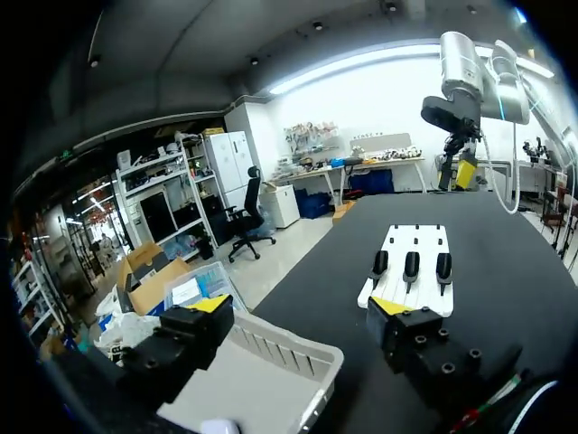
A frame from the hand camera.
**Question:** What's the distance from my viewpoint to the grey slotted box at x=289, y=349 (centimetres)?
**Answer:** Depth: 17.7cm.

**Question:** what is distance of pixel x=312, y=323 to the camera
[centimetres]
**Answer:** It's 27.6cm away.

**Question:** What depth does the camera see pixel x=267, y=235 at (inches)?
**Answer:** Its depth is about 112.5in.

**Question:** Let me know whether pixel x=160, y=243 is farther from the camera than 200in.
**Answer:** nope

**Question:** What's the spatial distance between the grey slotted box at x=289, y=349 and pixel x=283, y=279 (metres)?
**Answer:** Around 0.239m, point to point.

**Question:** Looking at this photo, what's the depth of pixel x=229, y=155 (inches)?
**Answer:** 121.4in.

